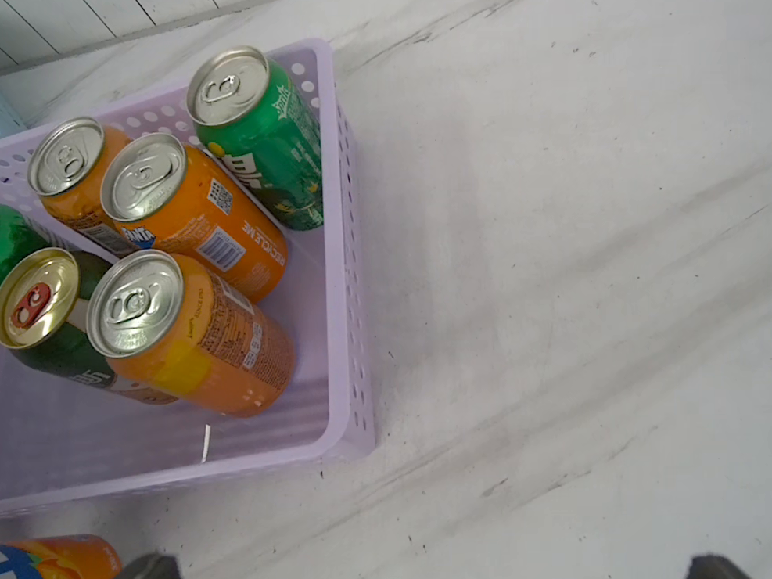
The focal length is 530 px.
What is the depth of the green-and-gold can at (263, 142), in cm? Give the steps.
Actual size ≈ 5.9 cm
Opposite edges: (233, 173), (304, 103)
Apparent size = √((304 − 233)² + (173 − 103)²) = 100 px
Depth = focal length × actual size / apparent size = 530 × 5.9 / 100 = 31.3 cm
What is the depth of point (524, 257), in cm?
34.8
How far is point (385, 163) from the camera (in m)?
0.405
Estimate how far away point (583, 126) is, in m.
0.374
